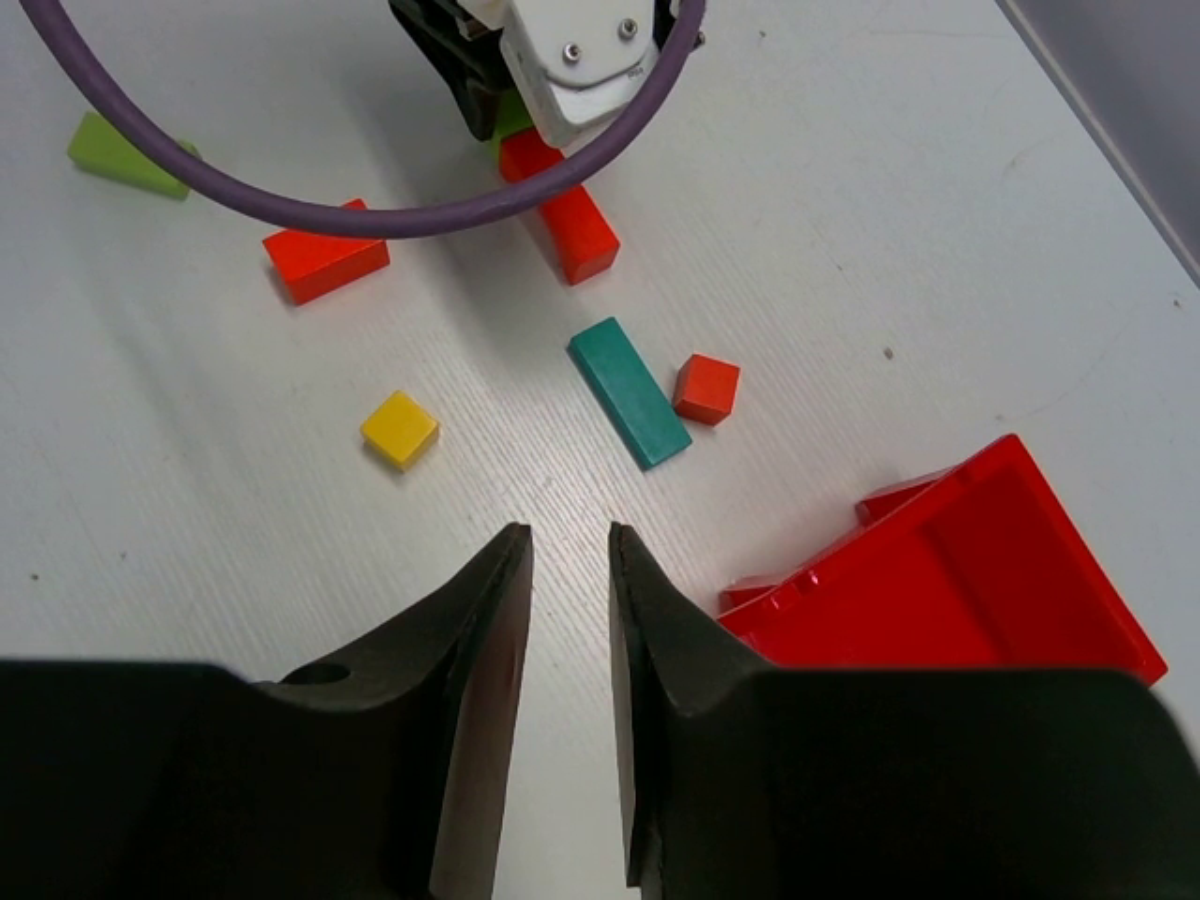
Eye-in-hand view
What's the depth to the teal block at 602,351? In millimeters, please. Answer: 362
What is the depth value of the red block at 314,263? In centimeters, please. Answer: 33.4
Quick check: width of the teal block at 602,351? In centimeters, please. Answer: 2.7
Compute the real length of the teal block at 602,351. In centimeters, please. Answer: 7.4
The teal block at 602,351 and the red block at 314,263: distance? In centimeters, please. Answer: 14.0
